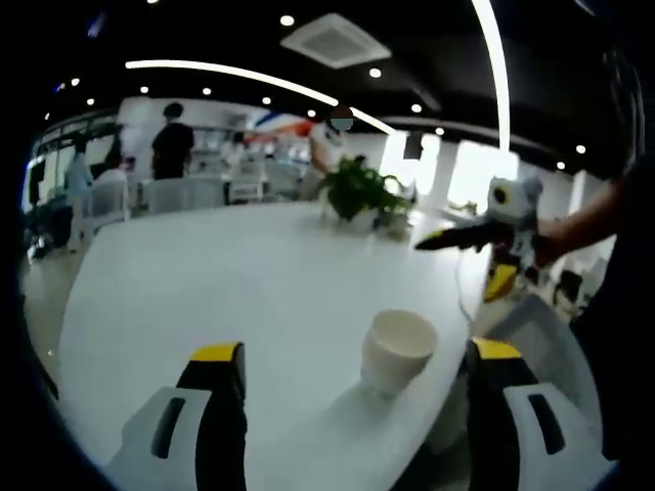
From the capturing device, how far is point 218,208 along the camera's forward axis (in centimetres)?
96.2

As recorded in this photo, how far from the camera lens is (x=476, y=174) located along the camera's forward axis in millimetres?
4260

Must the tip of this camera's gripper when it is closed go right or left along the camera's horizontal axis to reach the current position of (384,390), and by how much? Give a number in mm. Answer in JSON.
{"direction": "right", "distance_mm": 40}

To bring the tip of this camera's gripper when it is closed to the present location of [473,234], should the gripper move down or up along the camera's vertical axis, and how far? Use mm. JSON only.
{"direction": "up", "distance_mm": 74}

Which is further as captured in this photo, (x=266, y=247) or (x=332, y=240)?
(x=332, y=240)

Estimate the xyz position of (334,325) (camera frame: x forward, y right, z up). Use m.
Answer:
(0.349, -0.027, -0.123)

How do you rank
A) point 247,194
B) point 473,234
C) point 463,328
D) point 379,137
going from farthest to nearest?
point 379,137 > point 247,194 > point 463,328 > point 473,234

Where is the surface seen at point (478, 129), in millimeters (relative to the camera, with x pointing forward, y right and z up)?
(3446, 2676, 2557)

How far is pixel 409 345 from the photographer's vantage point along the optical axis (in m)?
0.187

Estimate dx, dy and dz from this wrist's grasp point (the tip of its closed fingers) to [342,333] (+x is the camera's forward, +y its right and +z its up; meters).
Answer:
(0.208, -0.010, -0.081)

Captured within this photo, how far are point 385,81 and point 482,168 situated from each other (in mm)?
2942

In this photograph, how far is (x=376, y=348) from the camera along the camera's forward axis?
18.6 cm

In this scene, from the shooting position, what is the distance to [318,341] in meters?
0.309

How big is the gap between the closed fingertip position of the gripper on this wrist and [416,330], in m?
0.113

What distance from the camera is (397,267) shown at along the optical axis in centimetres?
63.5

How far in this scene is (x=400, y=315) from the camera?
0.223 metres

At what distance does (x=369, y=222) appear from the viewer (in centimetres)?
93.3

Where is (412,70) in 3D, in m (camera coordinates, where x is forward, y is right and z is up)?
(2.334, 0.945, 2.745)

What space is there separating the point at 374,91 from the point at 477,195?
3.231m

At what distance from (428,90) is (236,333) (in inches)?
166.09

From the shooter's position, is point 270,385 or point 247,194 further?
point 247,194

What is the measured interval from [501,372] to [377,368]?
142 mm

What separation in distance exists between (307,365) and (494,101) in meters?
4.151

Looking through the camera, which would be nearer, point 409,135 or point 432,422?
point 432,422

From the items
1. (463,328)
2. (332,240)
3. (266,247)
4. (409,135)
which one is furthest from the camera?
(409,135)

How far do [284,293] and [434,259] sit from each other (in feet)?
1.882

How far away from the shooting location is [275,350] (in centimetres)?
27.2
